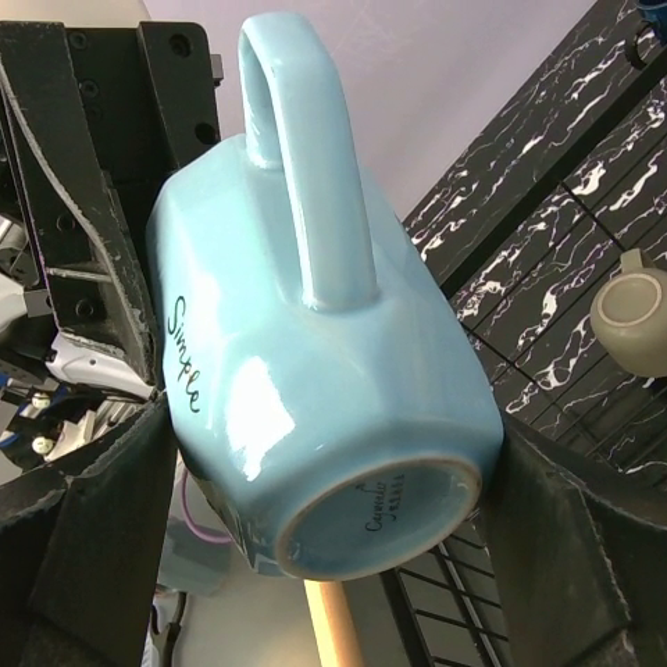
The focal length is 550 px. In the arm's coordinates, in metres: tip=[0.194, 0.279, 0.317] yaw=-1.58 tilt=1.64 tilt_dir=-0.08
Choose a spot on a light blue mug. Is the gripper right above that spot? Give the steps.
Light blue mug: pixel (335, 416)
Spot straight below the gripper: (326, 410)
Gap right in the picture ≈ 0.029 m
Gap up in the picture ≈ -0.032 m
Picture right, in the arm's axes = (cos(yaw), sin(yaw)) = (cos(-1.58), sin(-1.58)) = (-0.009, -1.000)
Picture up, in the arm's axes = (-sin(yaw), cos(yaw)) = (1.000, -0.009)
Move = gap right × picture right + gap up × picture up = 0.029 × (-0.009, -1.000) + (-0.032) × (1.000, -0.009) = (-0.032, -0.029) m
Target = tip + move = (0.194, 0.279) + (-0.032, -0.029) = (0.162, 0.250) m
Length of the move = √((-0.032)² + (-0.029)²) = 0.043 m
Lined up (within 0.02 m)? 0.043 ≥ 0.02, so no
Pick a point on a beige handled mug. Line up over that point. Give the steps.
Beige handled mug: pixel (651, 323)
Spot straight below the gripper: (326, 410)
Gap right in the picture ≈ 0.061 m
Gap up in the picture ≈ 0.156 m
Picture right, in the arm's axes = (cos(yaw), sin(yaw)) = (cos(-1.58), sin(-1.58)) = (-0.009, -1.000)
Picture up, in the arm's axes = (-sin(yaw), cos(yaw)) = (1.000, -0.009)
Move = gap right × picture right + gap up × picture up = 0.061 × (-0.009, -1.000) + 0.156 × (1.000, -0.009) = (0.155, -0.062) m
Target = tip + move = (0.194, 0.279) + (0.155, -0.062) = (0.349, 0.217) m
Length of the move = √(0.155² + (-0.062)²) = 0.167 m
Lined up before moving (within 0.02 m)? 0.167 ≥ 0.02, so no
